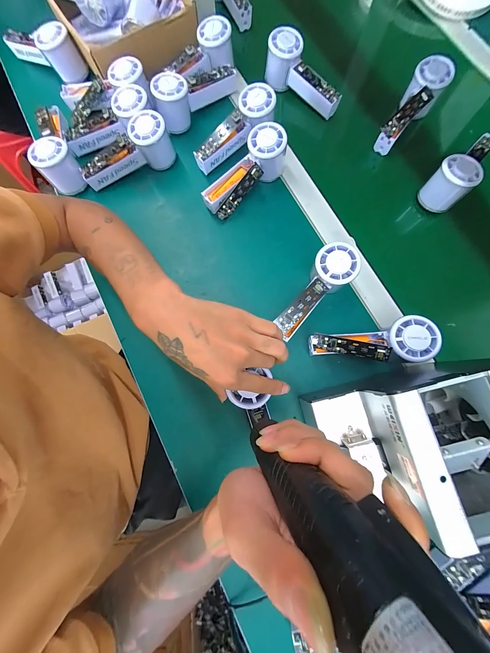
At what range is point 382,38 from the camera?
61.8cm

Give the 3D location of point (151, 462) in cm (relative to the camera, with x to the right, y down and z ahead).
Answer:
(-16.7, 24.2, 44.0)

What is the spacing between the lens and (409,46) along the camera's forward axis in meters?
0.574

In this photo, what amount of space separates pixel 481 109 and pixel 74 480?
995mm

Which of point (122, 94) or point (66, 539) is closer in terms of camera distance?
point (66, 539)

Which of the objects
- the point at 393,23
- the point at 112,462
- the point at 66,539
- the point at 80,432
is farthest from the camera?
the point at 393,23

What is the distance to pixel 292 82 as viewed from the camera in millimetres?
438

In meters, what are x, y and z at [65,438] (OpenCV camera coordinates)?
(-0.217, 0.135, 0.299)

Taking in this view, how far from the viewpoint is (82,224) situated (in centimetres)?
28.8

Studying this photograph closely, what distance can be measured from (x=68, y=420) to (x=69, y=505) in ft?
0.299

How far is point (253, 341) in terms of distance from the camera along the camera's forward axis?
249 millimetres

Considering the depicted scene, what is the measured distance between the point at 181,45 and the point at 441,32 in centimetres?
54.4

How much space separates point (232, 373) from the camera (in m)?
0.232

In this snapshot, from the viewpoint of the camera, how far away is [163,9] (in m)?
0.446

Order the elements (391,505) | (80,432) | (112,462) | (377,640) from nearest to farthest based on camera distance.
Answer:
1. (377,640)
2. (391,505)
3. (80,432)
4. (112,462)

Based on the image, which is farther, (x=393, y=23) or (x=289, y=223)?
(x=393, y=23)

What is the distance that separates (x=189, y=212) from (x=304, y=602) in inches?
17.68

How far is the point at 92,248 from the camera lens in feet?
0.919

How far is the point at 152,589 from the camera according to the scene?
0.727ft

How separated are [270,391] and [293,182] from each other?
1.143 ft

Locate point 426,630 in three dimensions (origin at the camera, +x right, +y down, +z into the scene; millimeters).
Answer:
(48, 81, 66)

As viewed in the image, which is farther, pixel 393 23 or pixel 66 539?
pixel 393 23
